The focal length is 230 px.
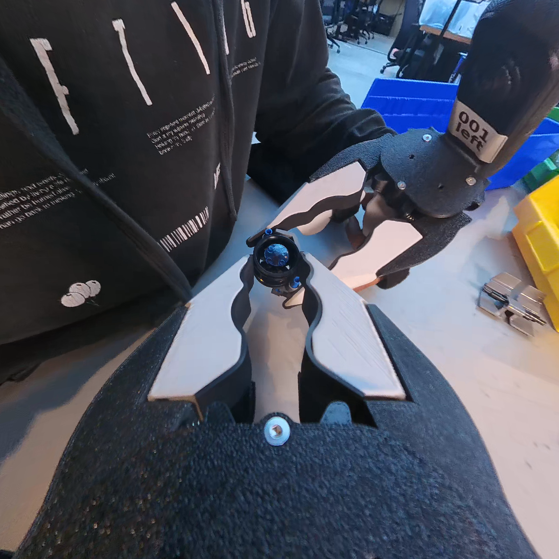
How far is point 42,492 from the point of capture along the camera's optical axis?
0.414ft

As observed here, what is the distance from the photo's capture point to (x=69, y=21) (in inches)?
3.75

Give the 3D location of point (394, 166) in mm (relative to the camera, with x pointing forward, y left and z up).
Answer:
(165, -81, 79)

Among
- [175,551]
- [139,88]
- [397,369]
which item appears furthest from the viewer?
[139,88]

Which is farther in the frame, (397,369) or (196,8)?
(196,8)

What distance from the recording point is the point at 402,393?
0.063m

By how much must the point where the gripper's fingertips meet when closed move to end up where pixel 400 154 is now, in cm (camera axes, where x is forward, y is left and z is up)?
(1.5, -8.6, 7.5)

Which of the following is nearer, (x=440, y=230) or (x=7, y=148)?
(x=7, y=148)

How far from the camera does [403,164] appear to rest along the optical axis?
0.542 ft

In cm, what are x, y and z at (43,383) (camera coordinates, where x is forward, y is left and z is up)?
(15.5, 15.6, -6.9)

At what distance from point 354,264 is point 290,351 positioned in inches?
3.55

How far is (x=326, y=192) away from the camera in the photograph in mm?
172

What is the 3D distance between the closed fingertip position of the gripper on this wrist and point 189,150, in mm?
99

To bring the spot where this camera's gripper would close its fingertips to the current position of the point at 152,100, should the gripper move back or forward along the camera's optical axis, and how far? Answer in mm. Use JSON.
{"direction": "back", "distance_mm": 20}

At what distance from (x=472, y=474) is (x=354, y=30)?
699.8cm

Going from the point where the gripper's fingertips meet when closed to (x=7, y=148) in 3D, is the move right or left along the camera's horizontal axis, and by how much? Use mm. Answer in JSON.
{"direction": "left", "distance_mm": 98}

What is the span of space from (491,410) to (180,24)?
0.344 metres

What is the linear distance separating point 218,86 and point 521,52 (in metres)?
0.168

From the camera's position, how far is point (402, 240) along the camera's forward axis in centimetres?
15.7

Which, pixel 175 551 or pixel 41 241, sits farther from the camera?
pixel 41 241

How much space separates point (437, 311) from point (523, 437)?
0.372 ft

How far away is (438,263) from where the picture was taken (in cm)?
29.4

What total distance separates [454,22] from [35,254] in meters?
3.092

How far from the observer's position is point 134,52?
0.388 feet

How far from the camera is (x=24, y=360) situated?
0.148 m

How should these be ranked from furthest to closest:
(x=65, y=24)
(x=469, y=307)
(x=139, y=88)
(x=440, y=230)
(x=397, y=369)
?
1. (x=469, y=307)
2. (x=440, y=230)
3. (x=139, y=88)
4. (x=65, y=24)
5. (x=397, y=369)

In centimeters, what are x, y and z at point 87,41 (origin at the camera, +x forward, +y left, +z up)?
(10.2, 8.3, 10.3)
